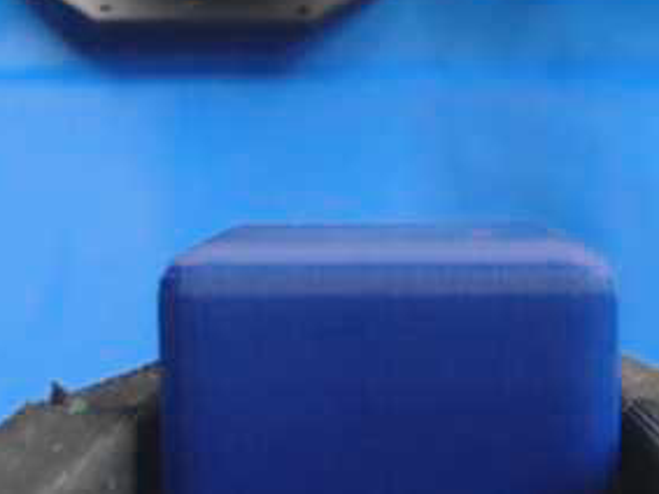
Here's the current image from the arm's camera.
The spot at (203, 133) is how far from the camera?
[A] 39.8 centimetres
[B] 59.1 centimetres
[B]
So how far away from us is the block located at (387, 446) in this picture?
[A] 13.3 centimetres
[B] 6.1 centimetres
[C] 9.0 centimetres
[A]
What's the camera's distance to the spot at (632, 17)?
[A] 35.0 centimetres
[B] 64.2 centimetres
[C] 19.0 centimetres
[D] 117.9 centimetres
[B]
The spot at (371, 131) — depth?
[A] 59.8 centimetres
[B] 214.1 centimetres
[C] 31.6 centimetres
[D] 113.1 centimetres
[A]
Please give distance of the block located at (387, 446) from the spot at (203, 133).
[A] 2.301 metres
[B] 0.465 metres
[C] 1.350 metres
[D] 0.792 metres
[B]
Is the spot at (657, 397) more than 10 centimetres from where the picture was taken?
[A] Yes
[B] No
[A]
